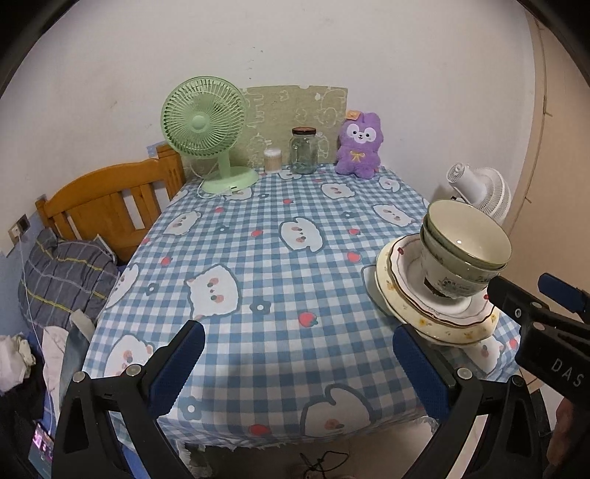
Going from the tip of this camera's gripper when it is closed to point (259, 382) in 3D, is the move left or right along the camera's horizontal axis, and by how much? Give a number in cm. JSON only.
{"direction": "left", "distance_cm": 4.1}

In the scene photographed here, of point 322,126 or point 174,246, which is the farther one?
point 322,126

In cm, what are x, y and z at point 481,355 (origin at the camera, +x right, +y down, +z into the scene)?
(25.1, 13.4, 21.1)

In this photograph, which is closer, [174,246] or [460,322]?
[460,322]

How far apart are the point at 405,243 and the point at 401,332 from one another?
24.8cm

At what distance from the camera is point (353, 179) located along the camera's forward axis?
62.0cm

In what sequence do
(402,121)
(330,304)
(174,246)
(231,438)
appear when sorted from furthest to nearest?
(402,121)
(174,246)
(330,304)
(231,438)

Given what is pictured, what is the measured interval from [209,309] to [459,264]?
31.2 cm

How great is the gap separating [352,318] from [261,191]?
0.415 m

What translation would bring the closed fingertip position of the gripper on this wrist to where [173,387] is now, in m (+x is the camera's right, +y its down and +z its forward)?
(-0.050, 0.017, -0.061)

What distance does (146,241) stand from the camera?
41.4 cm

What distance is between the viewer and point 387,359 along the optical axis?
0.232 metres

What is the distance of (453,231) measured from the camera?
0.823ft

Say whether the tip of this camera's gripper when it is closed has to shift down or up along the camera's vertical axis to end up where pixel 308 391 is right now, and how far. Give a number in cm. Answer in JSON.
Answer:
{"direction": "down", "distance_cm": 10.7}

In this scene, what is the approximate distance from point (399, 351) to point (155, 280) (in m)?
0.374

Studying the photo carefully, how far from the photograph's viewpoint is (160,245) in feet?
1.294

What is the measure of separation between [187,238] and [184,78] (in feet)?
1.754

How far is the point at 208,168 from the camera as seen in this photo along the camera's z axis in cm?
69.4

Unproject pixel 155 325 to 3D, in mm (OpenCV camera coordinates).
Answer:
(-199, 97, 263)

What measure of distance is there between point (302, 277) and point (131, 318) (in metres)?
0.275

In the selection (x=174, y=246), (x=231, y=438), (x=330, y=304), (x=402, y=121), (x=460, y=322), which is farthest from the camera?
(x=402, y=121)

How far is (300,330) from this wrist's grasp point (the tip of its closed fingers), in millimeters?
149

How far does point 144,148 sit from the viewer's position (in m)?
0.589

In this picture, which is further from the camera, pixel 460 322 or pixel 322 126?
pixel 322 126

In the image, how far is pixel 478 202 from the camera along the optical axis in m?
0.623

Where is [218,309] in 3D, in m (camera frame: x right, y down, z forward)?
(-0.108, 0.071, 0.292)

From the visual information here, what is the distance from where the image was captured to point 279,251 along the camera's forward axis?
38.2cm
